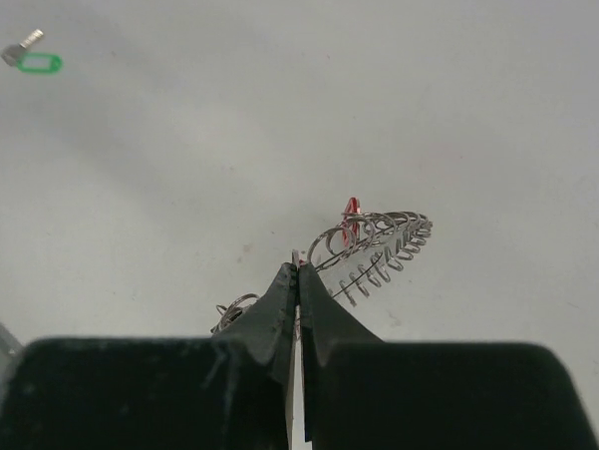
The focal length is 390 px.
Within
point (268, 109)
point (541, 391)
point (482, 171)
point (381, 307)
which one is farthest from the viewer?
point (268, 109)

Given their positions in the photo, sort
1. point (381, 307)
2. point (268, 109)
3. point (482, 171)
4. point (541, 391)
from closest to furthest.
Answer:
point (541, 391) < point (381, 307) < point (482, 171) < point (268, 109)

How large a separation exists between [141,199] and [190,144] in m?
0.074

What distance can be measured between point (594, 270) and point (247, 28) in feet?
1.380

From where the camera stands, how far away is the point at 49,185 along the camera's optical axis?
1.297ft

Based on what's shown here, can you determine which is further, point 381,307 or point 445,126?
point 445,126

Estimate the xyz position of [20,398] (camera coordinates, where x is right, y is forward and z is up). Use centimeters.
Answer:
(-2.3, 3.1, -1.4)

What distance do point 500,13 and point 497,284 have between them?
0.289 m

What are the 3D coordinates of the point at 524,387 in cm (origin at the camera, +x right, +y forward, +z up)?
(1.9, 3.1, -1.3)

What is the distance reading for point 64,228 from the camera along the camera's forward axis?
383 millimetres

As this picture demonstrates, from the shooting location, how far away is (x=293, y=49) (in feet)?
1.359

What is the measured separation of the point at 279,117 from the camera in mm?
397

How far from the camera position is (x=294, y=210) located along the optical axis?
14.73 inches

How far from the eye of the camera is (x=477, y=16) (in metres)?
0.410

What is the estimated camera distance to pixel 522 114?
15.05 inches

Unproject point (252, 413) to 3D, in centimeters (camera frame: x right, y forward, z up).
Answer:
(-0.5, 4.3, -2.1)

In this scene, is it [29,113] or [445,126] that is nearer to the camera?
[445,126]

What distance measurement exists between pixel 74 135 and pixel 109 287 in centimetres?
16.8

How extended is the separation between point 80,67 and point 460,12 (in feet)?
1.375

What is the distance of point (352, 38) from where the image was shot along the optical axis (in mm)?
413

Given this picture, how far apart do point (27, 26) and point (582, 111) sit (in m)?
0.605

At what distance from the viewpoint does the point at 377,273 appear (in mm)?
356
